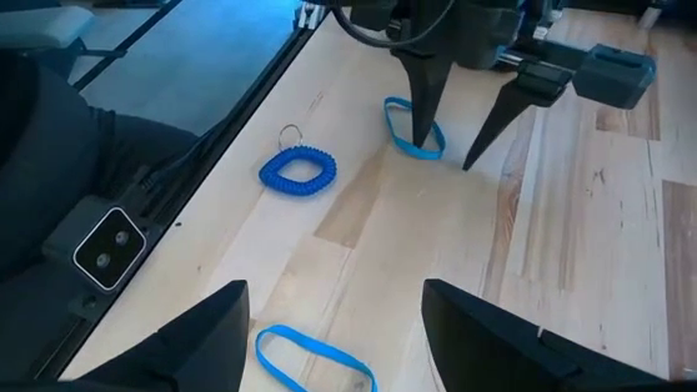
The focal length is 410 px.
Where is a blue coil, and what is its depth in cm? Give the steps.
Position in the image: (292, 187)
Edges: (266, 162), (333, 179)
Span in pixels = sqrt((333 - 266)^2 + (179 - 162)^2) = 69 px
True span: about 5.4 cm
Depth = focal length * true span / span in pixels = 410 * 5.4 / 69 = 32.1 cm
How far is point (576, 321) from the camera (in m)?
0.234
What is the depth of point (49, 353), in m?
0.251
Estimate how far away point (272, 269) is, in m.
0.272
